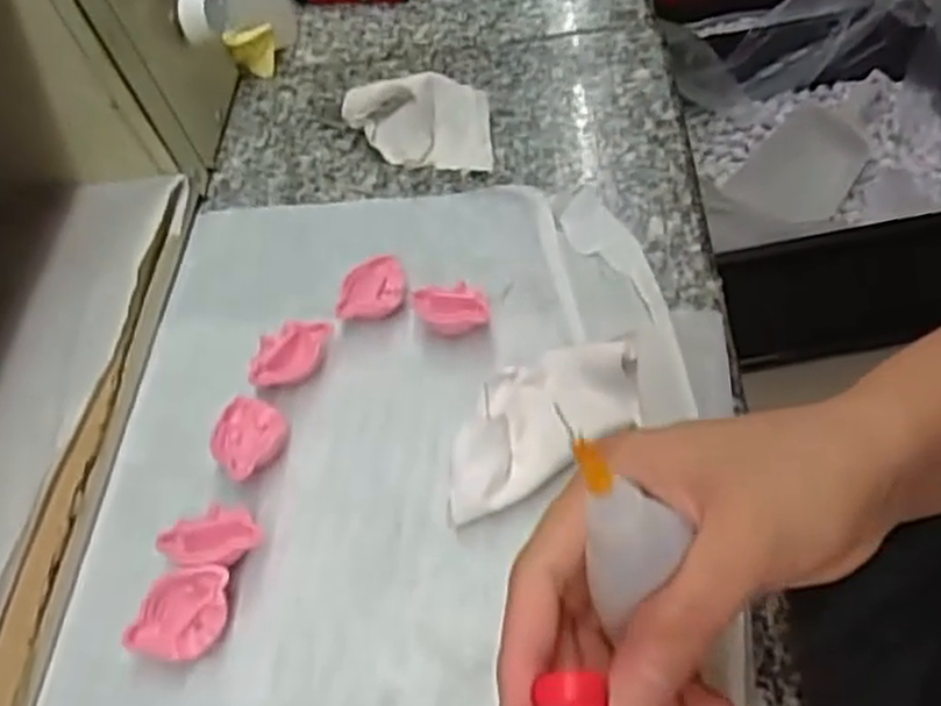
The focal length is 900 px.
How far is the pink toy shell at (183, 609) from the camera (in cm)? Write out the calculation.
Edges: (126, 629), (226, 628)
True size ≈ 3.4 cm
Size in pixels = sqrt((226 - 126)^2 + (629 - 628)^2) = 100 px
Distance = focal length * true size / size in pixels = 900 * 3.4 / 100 = 30.6 cm
